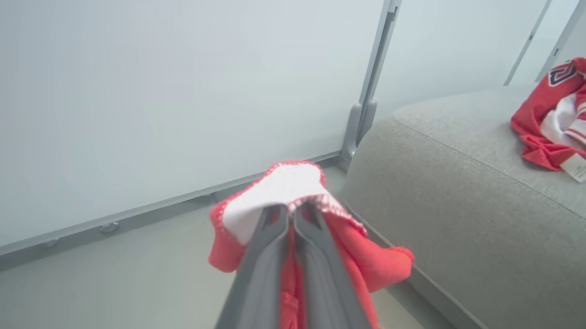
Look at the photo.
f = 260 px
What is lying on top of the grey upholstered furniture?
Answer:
A crumpled red and white piece of fabric with lettering is lying on it.
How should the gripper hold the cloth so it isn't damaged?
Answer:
Pinch gently, avoid tugging
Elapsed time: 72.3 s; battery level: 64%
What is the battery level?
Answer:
The battery level is 64%.
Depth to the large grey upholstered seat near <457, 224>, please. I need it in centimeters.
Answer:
37.8 centimeters
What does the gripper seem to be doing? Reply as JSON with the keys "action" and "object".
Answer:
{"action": "holding", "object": "red and white cloth"}
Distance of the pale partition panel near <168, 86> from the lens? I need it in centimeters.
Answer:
47.8 centimeters
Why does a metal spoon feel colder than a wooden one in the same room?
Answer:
Metal conducts heat away from your hand faster than wood does.
